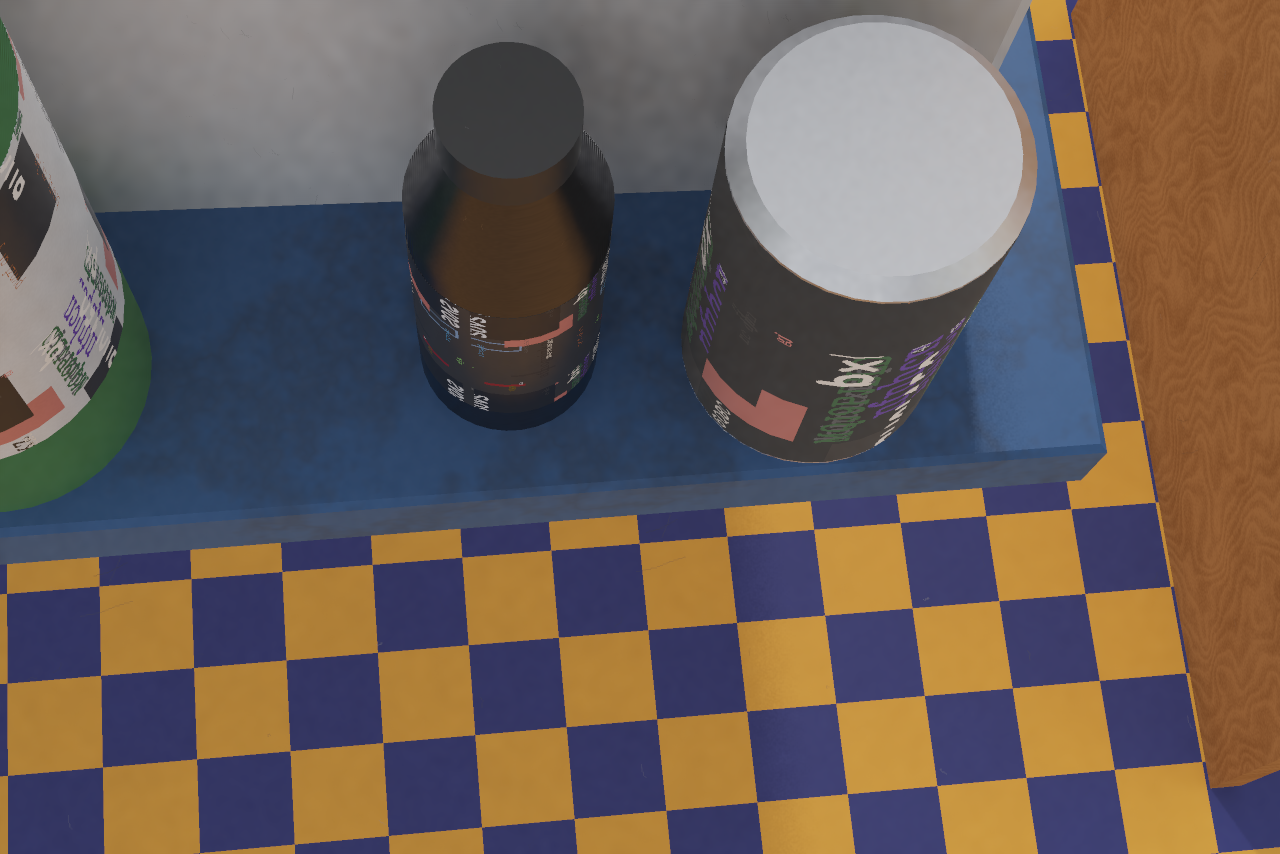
the bottle near (x=508, y=238) depth estimate = 42 cm
the can near (x=851, y=232) camera depth = 42 cm
measured distance the can near (x=851, y=232) to the bottle near (x=508, y=238) = 7 cm
nearer the camera, the surface at (x=266, y=507) or the surface at (x=664, y=769) = the surface at (x=266, y=507)
lens-to-surface at (x=889, y=444) distance = 53 cm
